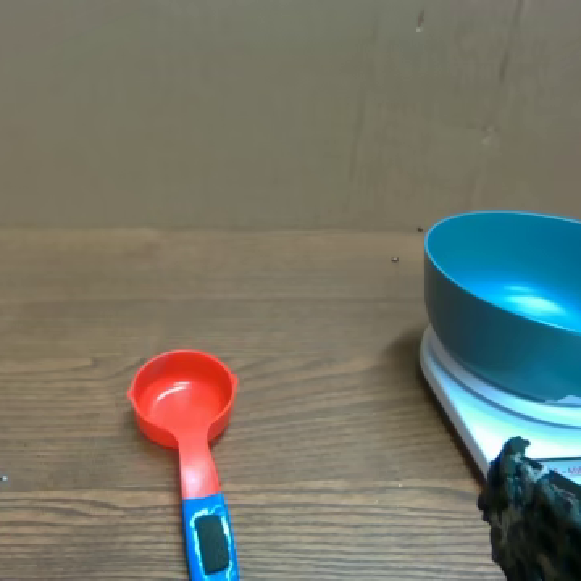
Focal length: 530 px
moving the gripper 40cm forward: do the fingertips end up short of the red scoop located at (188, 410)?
No
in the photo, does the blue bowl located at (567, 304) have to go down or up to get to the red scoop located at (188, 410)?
Down
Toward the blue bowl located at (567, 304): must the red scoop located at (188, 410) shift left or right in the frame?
Right
